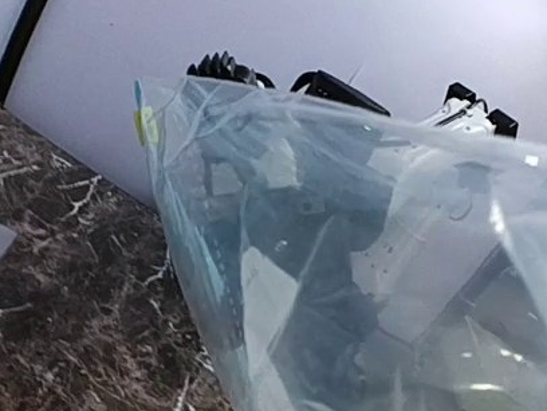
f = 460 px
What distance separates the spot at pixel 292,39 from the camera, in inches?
~29.4 in
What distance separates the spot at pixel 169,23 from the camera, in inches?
~30.0 in
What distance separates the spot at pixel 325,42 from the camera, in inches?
~29.2 in
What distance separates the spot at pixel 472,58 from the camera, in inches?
~28.0 in
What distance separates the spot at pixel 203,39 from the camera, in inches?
~30.1 in
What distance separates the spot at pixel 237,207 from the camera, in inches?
~7.7 in
